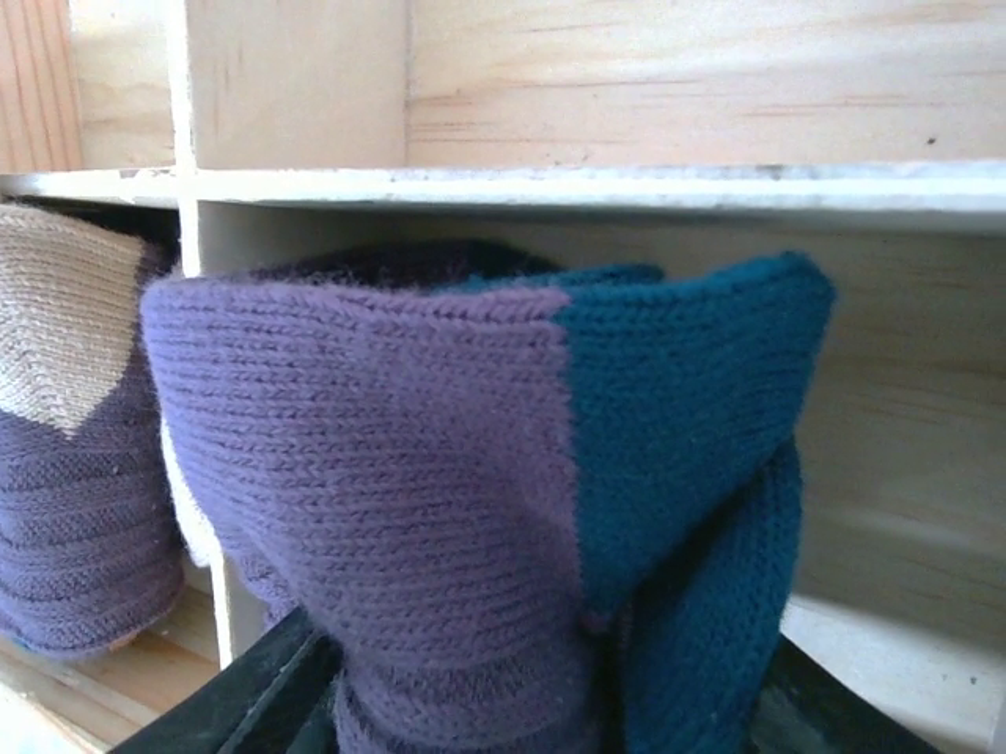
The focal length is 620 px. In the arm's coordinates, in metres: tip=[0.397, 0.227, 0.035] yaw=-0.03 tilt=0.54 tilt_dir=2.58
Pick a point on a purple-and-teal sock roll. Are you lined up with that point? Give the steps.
Purple-and-teal sock roll: pixel (466, 464)
Spot straight below the gripper: (522, 602)
Error right in the picture ≈ 0.009 m, ignoring height (the point only appears left of the landing spot because of the viewpoint)
Error up in the picture ≈ 0.033 m
Picture right, in the arm's axes = (cos(yaw), sin(yaw)) = (cos(-0.03), sin(-0.03)) = (1.000, -0.030)
Picture up, in the arm's axes = (-sin(yaw), cos(yaw)) = (0.030, 1.000)
Move = error right × picture right + error up × picture up = 0.009 × (1.000, -0.030) + 0.033 × (0.030, 1.000) = (0.010, 0.033) m
New position = tip + move = (0.397, 0.227) + (0.010, 0.033) = (0.407, 0.260) m
Distance to move = √(0.010² + 0.033²) = 0.034 m
Lined up (within 0.02 m)? 0.034 ≥ 0.02, so no
